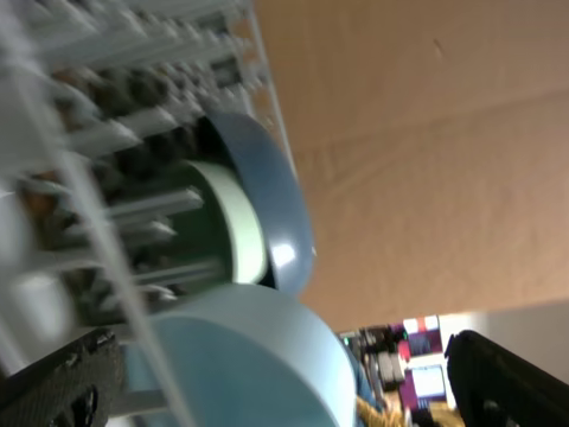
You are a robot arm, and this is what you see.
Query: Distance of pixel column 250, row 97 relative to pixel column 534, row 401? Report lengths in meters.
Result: 0.586 meters
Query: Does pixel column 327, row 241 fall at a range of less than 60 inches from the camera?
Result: yep
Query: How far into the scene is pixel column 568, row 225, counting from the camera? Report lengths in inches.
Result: 27.6 inches
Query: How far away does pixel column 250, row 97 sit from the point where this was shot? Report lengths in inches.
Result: 23.7 inches
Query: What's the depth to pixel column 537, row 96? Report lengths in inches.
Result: 25.1 inches
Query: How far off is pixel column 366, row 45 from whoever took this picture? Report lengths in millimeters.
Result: 647 millimeters
